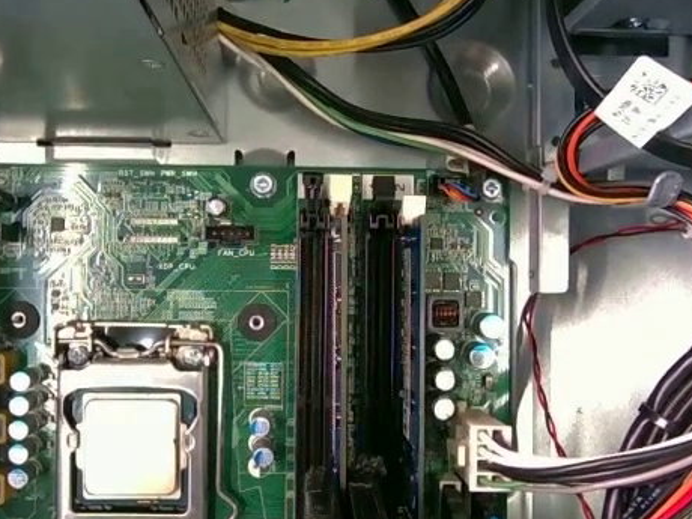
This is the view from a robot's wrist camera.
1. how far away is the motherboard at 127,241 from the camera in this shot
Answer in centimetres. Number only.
18.4
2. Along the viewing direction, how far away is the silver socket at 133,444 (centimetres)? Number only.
17.7
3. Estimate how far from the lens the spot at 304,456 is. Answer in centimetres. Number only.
17.7
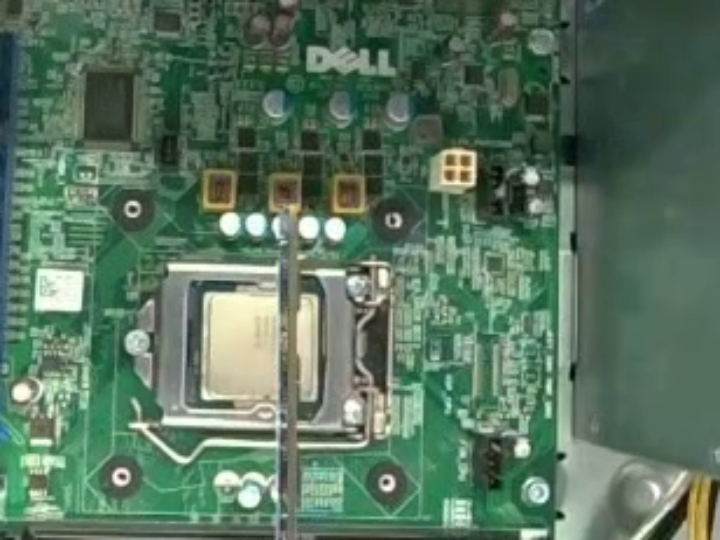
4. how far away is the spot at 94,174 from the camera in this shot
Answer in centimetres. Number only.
25.6
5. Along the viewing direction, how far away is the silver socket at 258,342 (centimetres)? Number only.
25.7
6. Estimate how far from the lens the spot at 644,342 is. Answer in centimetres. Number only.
25.1
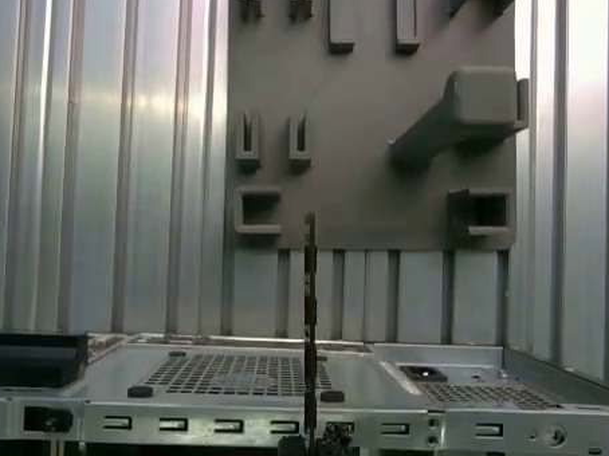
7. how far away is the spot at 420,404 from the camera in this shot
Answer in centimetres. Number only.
22.2
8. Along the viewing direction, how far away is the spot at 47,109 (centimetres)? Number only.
37.9
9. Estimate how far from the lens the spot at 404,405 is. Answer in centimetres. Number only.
21.8
